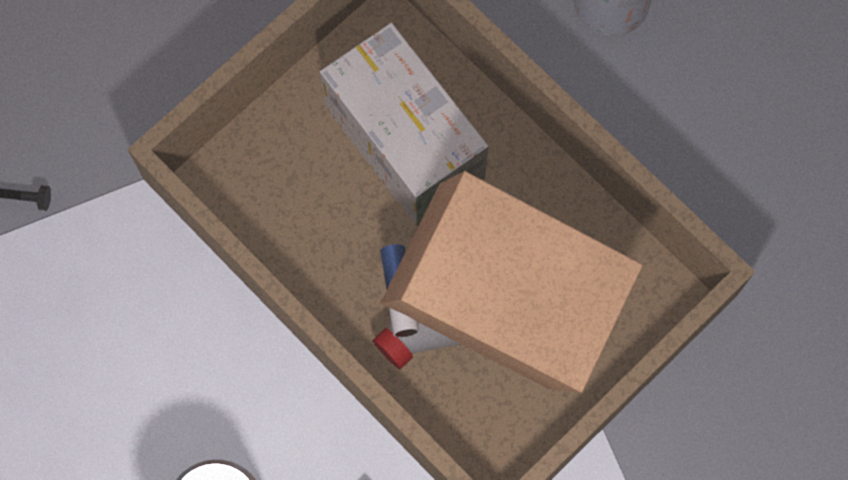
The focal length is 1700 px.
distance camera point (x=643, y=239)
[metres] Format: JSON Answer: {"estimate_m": 1.29}
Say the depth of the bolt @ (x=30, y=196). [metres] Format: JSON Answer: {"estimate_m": 1.29}
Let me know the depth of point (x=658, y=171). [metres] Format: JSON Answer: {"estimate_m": 1.31}
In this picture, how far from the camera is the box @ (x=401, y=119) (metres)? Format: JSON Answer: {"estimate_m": 1.24}
